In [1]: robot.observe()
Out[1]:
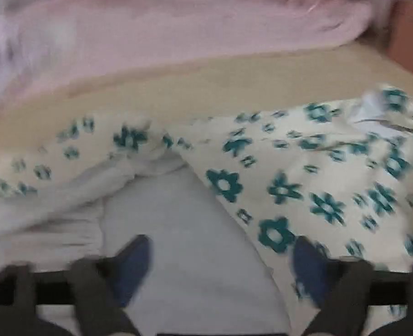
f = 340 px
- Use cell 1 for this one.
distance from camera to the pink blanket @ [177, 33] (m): 0.434
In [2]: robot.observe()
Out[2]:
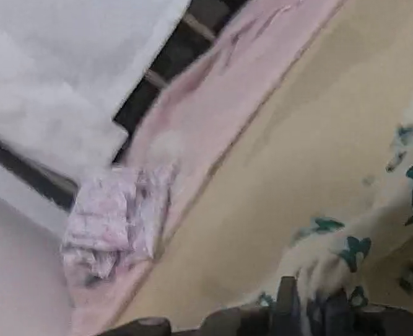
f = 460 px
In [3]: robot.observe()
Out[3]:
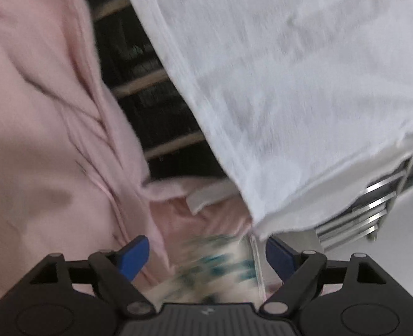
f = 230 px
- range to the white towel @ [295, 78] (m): 0.302
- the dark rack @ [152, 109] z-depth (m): 0.377
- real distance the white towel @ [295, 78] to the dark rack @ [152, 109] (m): 0.232
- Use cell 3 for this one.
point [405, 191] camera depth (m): 1.030
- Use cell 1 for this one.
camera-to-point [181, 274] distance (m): 0.186
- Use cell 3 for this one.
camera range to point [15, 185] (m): 0.120
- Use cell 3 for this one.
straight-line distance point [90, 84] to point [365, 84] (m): 0.437
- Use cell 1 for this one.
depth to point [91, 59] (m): 0.375
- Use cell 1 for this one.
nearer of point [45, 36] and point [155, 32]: point [45, 36]
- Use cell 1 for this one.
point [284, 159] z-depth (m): 0.228
